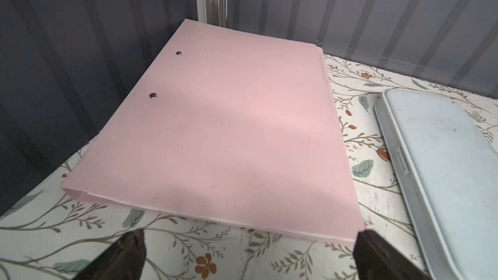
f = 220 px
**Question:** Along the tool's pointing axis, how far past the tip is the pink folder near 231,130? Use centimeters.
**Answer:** 13.7 centimeters

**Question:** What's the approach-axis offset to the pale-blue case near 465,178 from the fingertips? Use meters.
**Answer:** 0.081 meters

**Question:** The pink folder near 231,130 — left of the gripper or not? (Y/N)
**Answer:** Y

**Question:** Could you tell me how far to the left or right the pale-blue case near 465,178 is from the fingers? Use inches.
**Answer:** right: 7.2 inches

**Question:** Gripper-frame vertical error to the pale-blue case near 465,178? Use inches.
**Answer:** down: 1.6 inches

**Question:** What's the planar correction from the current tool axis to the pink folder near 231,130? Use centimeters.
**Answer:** left: 1.5 centimeters, down: 3.0 centimeters

